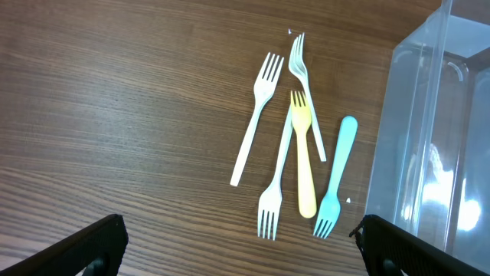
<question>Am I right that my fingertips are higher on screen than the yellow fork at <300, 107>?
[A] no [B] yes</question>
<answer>[A]</answer>
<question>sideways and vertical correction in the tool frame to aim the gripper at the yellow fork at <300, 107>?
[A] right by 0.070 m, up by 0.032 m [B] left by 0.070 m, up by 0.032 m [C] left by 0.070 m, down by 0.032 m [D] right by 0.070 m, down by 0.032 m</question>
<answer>[D]</answer>
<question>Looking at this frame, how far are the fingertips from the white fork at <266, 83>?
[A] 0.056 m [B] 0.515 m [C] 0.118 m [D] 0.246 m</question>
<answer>[D]</answer>
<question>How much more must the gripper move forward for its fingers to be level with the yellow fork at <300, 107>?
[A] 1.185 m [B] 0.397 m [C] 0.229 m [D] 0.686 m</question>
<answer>[C]</answer>
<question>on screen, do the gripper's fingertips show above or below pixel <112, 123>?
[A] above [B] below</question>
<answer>[B]</answer>
